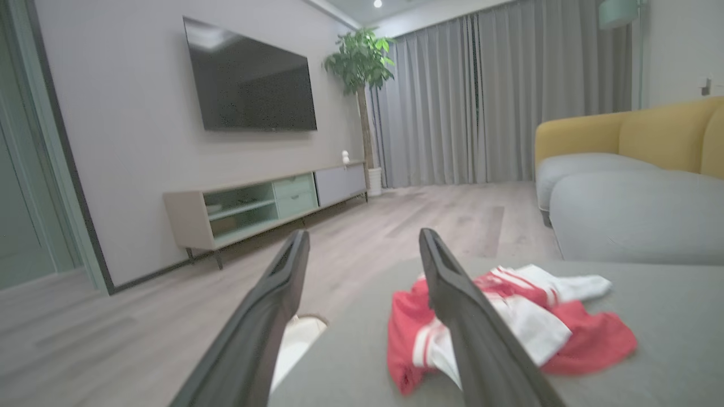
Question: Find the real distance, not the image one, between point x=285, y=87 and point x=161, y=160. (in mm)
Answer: 1242

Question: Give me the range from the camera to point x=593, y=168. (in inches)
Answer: 59.1

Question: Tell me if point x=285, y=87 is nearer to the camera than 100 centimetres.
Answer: no

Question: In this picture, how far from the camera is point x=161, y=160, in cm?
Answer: 170.8

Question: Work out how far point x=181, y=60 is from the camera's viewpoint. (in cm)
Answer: 178.8

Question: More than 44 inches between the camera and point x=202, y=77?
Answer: yes

